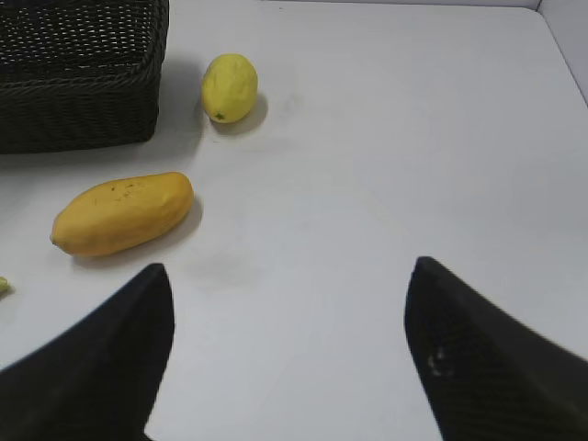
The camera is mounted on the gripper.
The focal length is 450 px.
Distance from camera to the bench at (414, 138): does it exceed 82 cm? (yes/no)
No
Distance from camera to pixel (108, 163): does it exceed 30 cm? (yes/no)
Yes
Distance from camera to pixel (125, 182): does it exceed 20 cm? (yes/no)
Yes
